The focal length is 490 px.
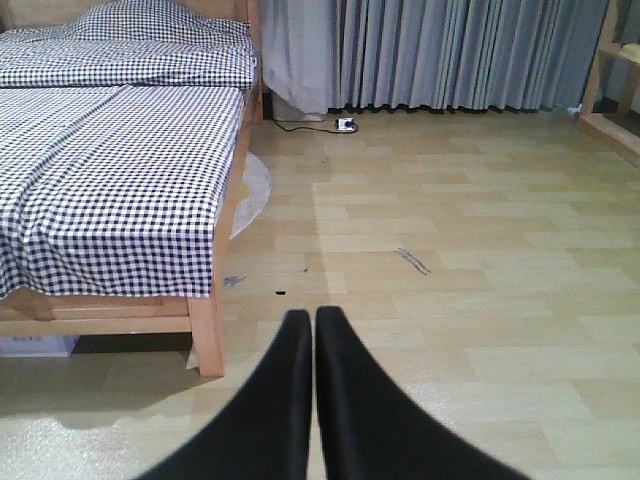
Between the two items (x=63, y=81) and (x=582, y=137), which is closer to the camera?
(x=63, y=81)

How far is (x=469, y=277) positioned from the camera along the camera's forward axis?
1.694 m

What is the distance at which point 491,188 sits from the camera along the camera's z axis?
230.0 cm

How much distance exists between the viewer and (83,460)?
1069mm

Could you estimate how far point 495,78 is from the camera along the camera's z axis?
318.6 centimetres

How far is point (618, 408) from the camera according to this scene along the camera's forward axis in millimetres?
1229

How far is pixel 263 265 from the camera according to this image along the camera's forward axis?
1.724 m

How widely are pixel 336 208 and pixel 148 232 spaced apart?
3.746ft

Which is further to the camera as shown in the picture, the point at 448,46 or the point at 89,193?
the point at 448,46

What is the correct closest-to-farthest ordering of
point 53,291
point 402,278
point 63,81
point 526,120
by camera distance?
point 53,291 → point 402,278 → point 63,81 → point 526,120

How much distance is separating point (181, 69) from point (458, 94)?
1929mm

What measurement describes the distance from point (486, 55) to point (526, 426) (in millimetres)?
2503

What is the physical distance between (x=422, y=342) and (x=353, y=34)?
2.175 m

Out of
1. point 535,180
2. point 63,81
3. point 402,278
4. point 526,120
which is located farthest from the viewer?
point 526,120

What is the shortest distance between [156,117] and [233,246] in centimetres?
52.9

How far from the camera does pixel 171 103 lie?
1.746 metres

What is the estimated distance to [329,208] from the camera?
6.911ft

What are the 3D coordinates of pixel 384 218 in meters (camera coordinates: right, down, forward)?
(0.309, 0.000, 2.035)

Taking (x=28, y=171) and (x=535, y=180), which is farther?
(x=535, y=180)

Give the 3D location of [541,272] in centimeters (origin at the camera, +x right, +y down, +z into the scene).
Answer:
(80.1, 18.7, 172.5)

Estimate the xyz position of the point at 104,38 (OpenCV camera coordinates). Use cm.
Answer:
(-95.8, -84.4, 234.0)

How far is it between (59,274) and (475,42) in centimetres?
278.9

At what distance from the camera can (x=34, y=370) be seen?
4.229 feet
